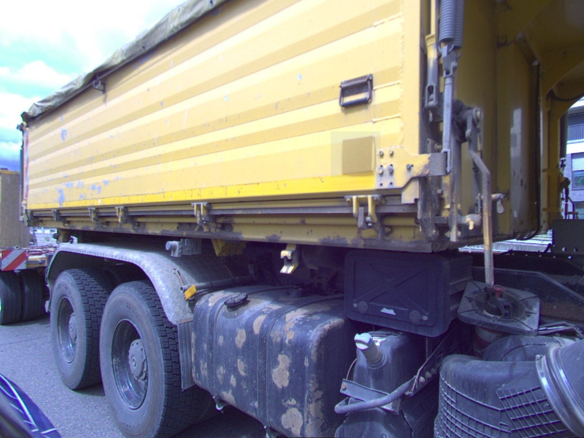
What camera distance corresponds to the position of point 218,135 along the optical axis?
6.47ft

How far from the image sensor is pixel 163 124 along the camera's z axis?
5.80 ft

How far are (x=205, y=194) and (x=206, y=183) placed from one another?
0.08m

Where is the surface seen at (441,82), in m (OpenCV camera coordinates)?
(0.43, -0.38, 1.03)

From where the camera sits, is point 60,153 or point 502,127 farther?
point 60,153

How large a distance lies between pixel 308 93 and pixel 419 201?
607 mm

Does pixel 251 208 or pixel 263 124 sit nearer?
pixel 251 208

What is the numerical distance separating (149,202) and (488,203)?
1.99m

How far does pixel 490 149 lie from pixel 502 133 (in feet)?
0.21

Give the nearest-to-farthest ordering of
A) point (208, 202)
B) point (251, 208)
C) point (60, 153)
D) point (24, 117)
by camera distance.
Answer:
point (251, 208)
point (208, 202)
point (60, 153)
point (24, 117)

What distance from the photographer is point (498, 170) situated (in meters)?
1.19

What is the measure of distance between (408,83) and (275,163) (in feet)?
2.93

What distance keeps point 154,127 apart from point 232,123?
42 cm

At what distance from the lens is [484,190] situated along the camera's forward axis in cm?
123

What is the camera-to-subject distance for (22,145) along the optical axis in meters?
4.34

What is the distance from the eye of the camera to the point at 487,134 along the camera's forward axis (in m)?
1.24

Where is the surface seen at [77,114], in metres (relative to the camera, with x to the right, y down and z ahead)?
(-1.74, -0.83, 3.04)

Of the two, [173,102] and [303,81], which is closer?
[303,81]

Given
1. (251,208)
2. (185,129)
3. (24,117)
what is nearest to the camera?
(251,208)

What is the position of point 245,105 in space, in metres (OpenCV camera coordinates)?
(-0.21, -0.49, 1.61)

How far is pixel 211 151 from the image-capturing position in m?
1.94

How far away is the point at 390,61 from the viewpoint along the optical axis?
3.72ft

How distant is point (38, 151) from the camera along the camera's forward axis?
3.80m
